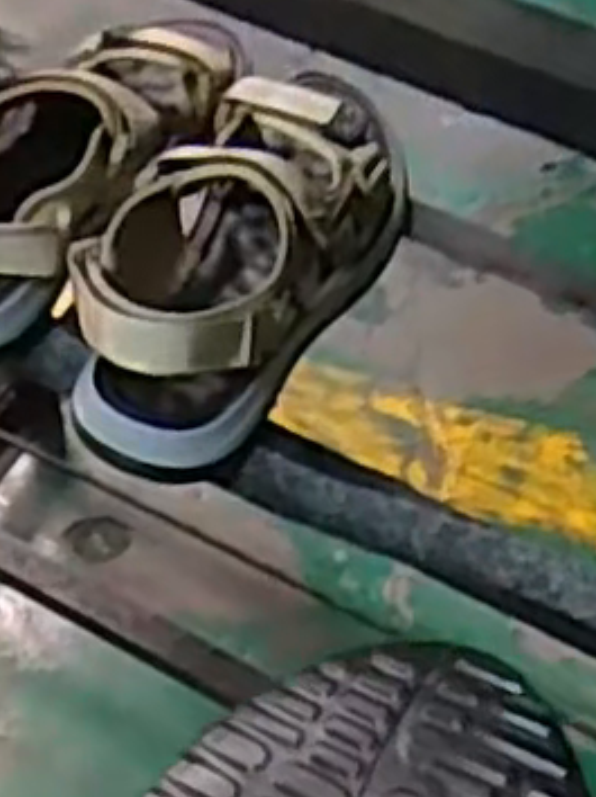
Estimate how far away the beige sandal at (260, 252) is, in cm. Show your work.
Edges: (363, 92), (85, 443)
Real span ≈ 22.4 cm
Apparent span = √((363 − 85)² + (443 − 92)²) = 448 px
Focal length ≈ 1460 px
Depth = focal length × real span / apparent span = 1460 × 22.4 / 448 = 73.0 cm
